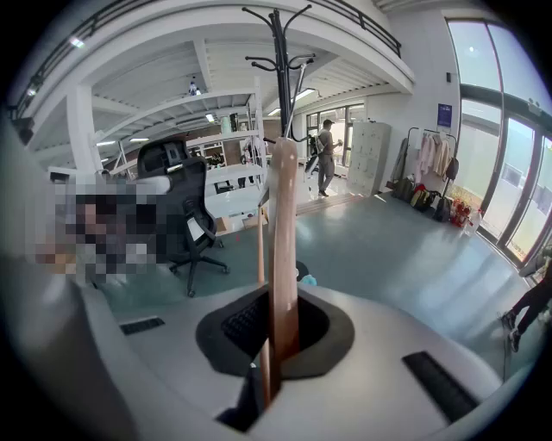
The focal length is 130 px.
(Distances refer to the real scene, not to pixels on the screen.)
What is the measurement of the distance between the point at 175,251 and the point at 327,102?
235.08 inches

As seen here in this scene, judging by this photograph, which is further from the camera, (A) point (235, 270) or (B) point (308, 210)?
(B) point (308, 210)

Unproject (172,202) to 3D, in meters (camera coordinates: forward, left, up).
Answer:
(0.713, 0.692, 0.097)

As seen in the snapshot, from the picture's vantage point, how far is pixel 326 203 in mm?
2484

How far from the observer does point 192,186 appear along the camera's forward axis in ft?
2.64

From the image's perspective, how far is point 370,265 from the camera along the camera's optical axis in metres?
1.12

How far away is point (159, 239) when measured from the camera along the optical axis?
2.309 ft

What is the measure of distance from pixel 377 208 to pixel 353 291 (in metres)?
1.83

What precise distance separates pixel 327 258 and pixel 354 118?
4610 millimetres

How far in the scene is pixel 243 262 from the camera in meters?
1.27

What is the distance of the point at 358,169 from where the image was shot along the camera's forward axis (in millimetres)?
3137

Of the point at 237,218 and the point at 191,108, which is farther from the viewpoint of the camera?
the point at 237,218

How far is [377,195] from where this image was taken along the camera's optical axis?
252.0cm

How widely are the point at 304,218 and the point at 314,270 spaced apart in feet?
3.01

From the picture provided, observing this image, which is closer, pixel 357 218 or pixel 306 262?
pixel 306 262

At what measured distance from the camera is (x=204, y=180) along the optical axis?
86.7cm

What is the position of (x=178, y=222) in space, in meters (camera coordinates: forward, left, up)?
(0.762, 0.679, -0.034)

